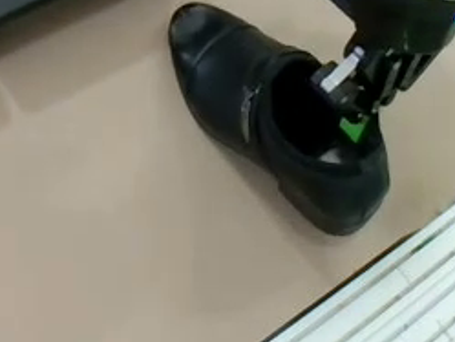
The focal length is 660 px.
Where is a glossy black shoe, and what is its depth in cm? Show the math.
Position in the image: (251, 97)
Edges: (240, 152), (318, 62)
Apparent span = √((318 - 240)² + (152 - 62)²) = 119 px
True span ≈ 9.7 cm
Depth = focal length · true span / apparent span = 660 · 9.7 / 119 = 53.8 cm
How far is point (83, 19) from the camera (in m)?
0.609
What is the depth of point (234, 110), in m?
0.528
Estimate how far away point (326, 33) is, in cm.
65.2
